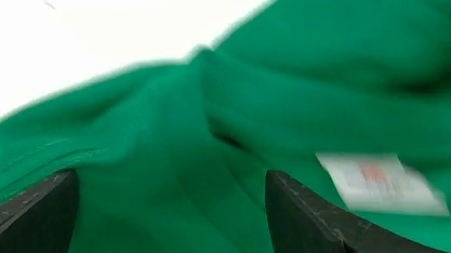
Operator: If only the left half of the picture were kept, would the part of the cloth at pixel (396, 54) be cropped out?
A. yes
B. no
Robot: A
Operator: To drop the white label at pixel (374, 184) out of the shot soonest, which way should the camera pan, left or right?
A. right
B. left
Robot: B
Operator: Would an arrow drawn from the gripper pointing away from the white label at pixel (374, 184) aim to the left or right?
A. right
B. left
Robot: B
